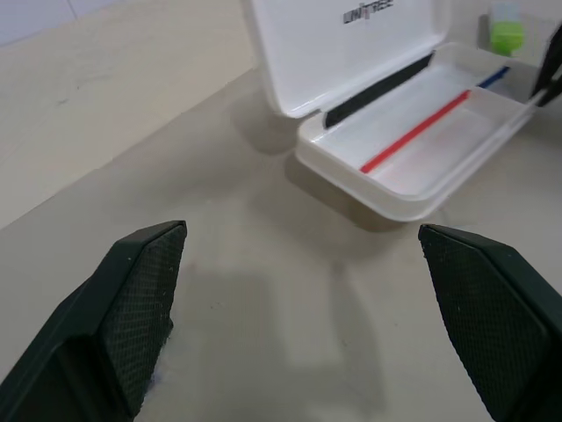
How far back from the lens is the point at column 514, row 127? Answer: 21.6 cm.
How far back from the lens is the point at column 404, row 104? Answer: 25.2 cm.
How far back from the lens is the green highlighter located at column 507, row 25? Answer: 33.2 cm.
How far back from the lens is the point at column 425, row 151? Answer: 21.9 cm.
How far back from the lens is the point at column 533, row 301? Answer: 6.1 cm.
